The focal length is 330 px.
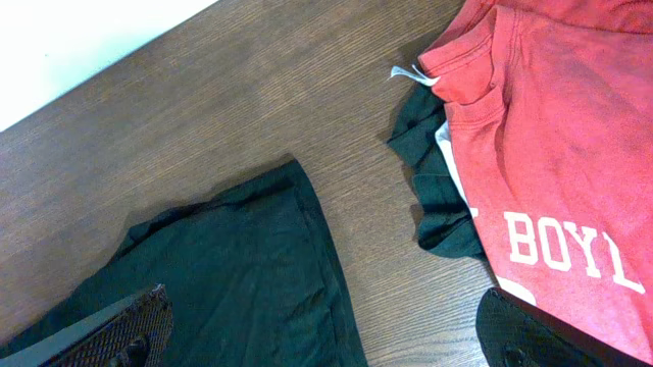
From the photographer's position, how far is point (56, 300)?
1.222ft

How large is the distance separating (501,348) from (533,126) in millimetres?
240

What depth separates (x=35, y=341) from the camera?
36.5cm

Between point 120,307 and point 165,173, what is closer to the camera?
point 120,307

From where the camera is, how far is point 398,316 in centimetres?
30.1

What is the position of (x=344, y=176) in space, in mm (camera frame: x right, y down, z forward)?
(20, -6, 321)

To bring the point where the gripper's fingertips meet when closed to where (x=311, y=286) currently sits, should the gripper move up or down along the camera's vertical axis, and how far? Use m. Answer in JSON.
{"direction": "down", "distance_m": 0.065}

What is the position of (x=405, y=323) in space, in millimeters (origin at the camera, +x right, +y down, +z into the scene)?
(74, 128, 300)

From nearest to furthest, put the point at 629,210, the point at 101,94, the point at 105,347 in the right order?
the point at 105,347 < the point at 629,210 < the point at 101,94

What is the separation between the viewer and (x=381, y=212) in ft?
1.02

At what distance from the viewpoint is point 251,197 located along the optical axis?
13.19 inches

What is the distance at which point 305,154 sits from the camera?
330 millimetres

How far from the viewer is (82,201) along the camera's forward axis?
0.38 m

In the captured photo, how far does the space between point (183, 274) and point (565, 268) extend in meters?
0.35

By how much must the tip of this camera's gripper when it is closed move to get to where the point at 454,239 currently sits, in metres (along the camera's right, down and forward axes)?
(0.113, 0.014, 0.191)

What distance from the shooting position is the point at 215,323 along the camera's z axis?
0.33 m

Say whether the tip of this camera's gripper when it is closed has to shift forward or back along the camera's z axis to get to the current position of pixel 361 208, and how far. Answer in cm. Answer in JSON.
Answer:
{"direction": "forward", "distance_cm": 22.0}

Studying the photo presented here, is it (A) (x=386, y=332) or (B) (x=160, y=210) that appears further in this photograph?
(B) (x=160, y=210)

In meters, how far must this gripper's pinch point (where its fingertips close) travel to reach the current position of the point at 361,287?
0.23

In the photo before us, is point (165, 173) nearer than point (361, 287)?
No

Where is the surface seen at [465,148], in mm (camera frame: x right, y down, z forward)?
(120, -29, 279)

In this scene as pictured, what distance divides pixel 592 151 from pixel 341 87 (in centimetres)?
21.9

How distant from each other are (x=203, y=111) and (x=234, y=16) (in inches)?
4.25

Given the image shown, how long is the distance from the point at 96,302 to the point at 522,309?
1.375 feet

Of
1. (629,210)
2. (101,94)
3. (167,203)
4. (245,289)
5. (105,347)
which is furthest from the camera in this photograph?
(101,94)

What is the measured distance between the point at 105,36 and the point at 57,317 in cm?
31.1

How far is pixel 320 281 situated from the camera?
31.5 cm
